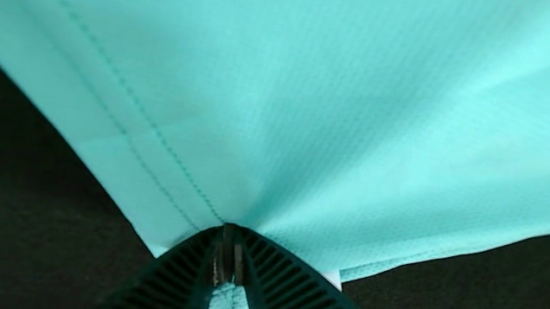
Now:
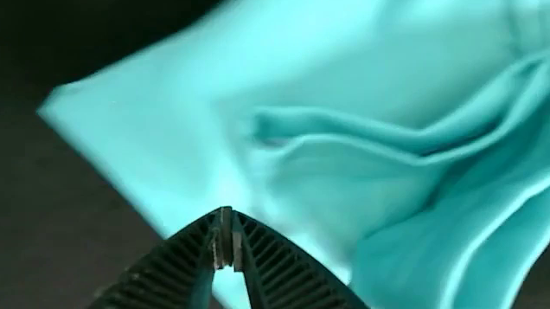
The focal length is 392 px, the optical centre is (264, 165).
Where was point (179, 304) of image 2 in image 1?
on the gripper
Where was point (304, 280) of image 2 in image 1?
on the gripper
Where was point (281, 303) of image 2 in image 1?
on the gripper
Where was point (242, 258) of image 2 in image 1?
on the gripper
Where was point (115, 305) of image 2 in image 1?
on the gripper
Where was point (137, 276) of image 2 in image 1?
on the gripper
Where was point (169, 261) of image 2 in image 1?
on the gripper
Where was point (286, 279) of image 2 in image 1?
on the gripper
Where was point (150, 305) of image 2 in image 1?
on the gripper
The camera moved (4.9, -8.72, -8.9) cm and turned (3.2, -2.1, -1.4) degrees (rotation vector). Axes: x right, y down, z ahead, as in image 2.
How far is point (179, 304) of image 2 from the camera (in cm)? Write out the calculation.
Same point in image 1: it moves with the camera, so can't triangulate
Depth: about 8.9 cm
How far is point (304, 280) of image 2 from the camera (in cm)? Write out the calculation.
Same point in image 1: it moves with the camera, so can't triangulate
Depth: about 9.7 cm
